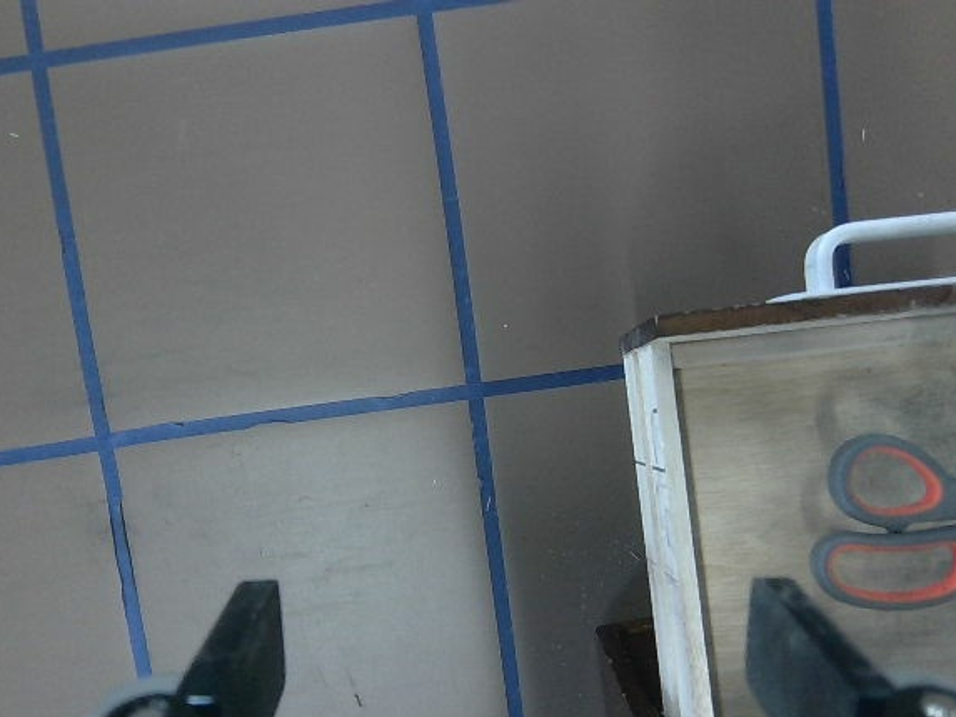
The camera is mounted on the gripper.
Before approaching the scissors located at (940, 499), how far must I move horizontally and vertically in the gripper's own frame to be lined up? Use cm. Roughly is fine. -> right 22, down 6
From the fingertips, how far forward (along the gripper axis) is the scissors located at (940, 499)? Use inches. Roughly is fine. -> 9
